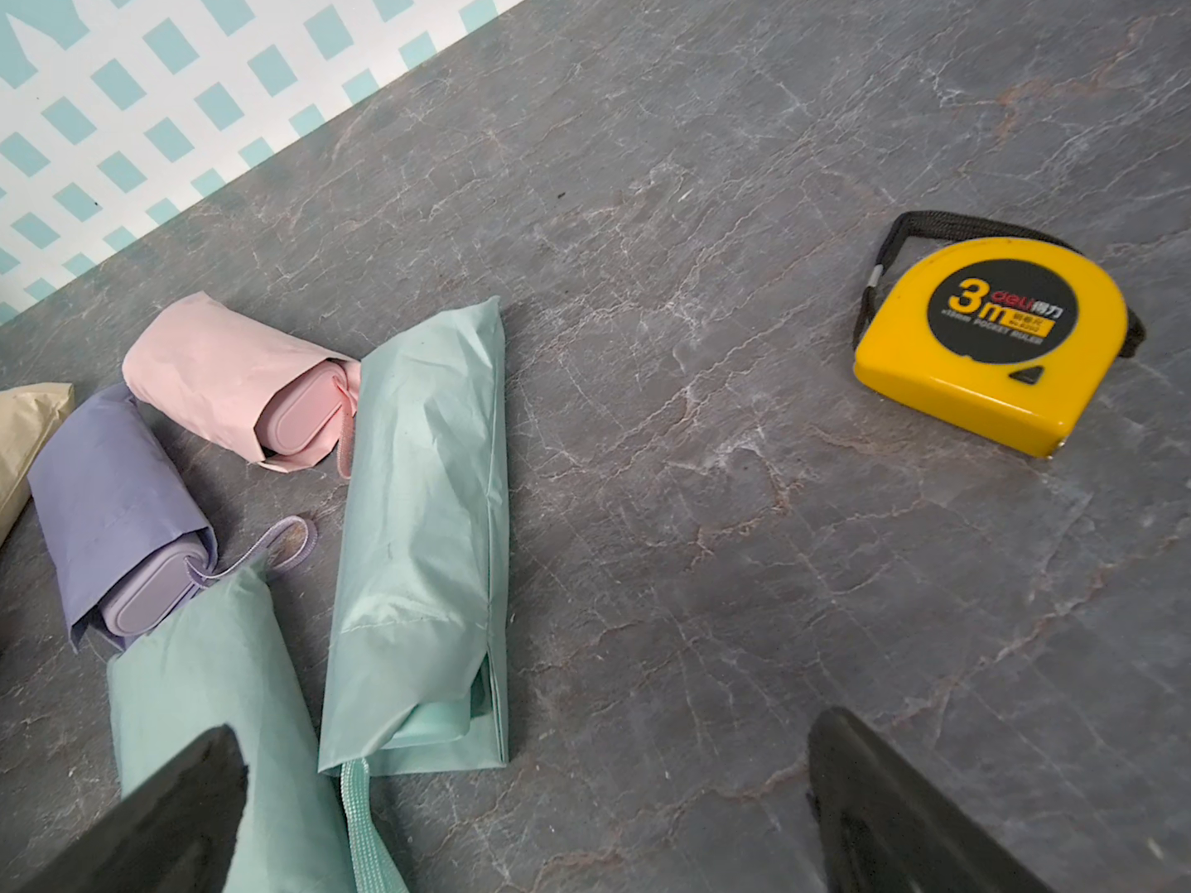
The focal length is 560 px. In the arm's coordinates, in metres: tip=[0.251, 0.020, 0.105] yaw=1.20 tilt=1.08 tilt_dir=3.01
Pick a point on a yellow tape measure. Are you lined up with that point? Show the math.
Yellow tape measure: pixel (995, 336)
Going straight down, the gripper lands at: (645, 798)
Offset right in the image ≈ 0.123 m
Offset up in the image ≈ 0.108 m
Image right, in the arm's axes = (cos(yaw), sin(yaw)) = (cos(1.20), sin(1.20)) = (0.362, 0.932)
Image up, in the arm's axes = (-sin(yaw), cos(yaw)) = (-0.932, 0.362)
Move = offset right × image right + offset up × image up = 0.123 × (0.362, 0.932) + 0.108 × (-0.932, 0.362) = (-0.056, 0.154) m
Goal = tip + move = (0.251, 0.020) + (-0.056, 0.154) = (0.195, 0.174) m
Distance to move = √((-0.056)² + 0.154²) = 0.164 m
Lined up (within 0.02 m)? 0.164 ≥ 0.02, so no
